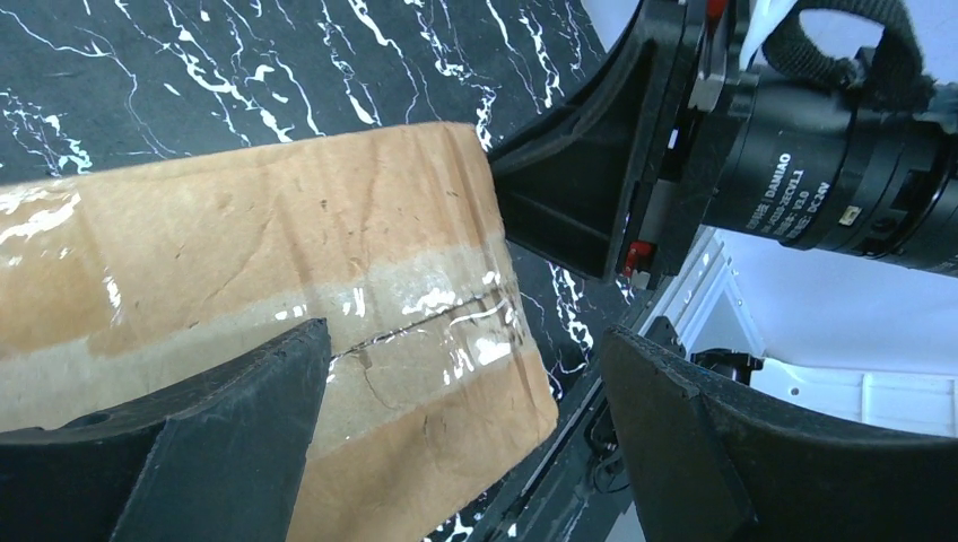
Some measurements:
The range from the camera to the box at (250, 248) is 0.14m.
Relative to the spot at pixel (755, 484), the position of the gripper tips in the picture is higher.
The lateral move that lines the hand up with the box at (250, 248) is 0.06m left.
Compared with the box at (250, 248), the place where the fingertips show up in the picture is lower.
